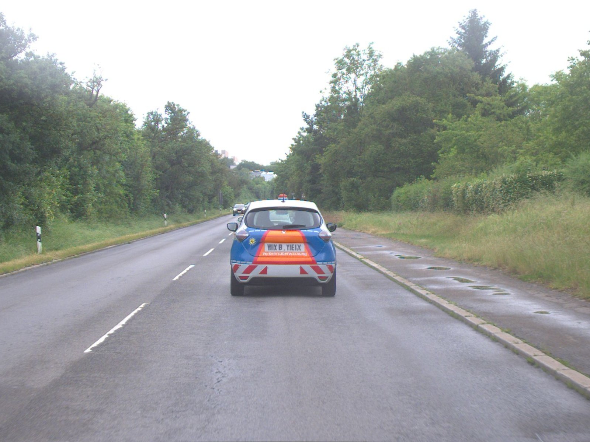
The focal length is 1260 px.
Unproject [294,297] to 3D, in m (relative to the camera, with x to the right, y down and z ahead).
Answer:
(0.00, 1.20, 19.89)

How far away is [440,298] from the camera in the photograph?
19675mm

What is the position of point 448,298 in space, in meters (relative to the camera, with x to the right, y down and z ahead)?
(2.34, 1.17, 19.33)

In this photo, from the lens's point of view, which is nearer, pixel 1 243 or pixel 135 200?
pixel 1 243

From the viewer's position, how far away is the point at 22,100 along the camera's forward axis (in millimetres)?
44167

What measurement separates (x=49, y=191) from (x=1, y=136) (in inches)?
441

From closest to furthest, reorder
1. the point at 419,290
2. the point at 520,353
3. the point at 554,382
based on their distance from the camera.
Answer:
1. the point at 554,382
2. the point at 520,353
3. the point at 419,290

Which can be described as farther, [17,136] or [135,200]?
[135,200]

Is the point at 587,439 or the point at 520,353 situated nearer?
the point at 587,439

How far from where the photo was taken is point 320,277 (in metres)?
19.1

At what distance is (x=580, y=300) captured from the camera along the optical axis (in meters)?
17.9

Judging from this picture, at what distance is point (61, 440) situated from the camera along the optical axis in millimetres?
8121

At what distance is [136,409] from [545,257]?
14052 mm

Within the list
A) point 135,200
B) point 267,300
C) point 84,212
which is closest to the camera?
point 267,300

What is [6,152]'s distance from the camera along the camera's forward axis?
43262mm

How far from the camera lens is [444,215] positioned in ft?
190

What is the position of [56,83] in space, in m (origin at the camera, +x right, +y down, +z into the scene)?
(-8.32, -4.78, 43.95)

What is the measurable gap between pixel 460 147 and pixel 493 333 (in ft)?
174

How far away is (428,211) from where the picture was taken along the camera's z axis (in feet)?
224

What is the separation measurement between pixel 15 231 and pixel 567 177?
19940 millimetres

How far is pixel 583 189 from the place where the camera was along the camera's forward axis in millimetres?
42379

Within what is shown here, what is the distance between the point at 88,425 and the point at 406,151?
237ft

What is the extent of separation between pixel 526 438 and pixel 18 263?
25757 mm
